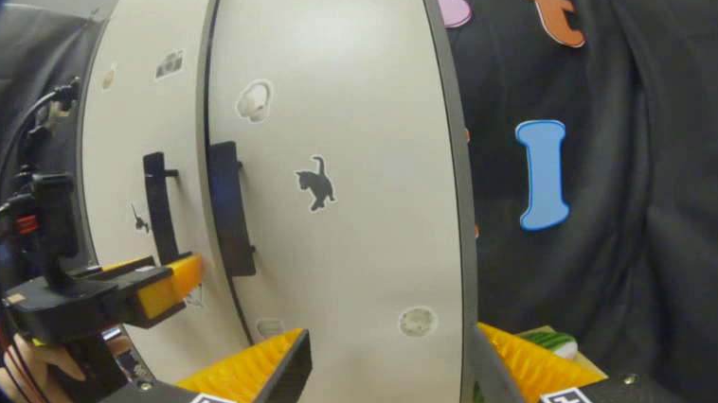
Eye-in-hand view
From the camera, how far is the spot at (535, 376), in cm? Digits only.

8.1

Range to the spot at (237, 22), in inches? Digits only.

11.2

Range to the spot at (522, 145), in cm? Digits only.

64.0

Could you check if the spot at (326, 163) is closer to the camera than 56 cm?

yes

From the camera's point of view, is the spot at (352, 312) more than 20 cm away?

yes

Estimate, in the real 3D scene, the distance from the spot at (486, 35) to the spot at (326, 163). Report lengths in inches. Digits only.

24.8

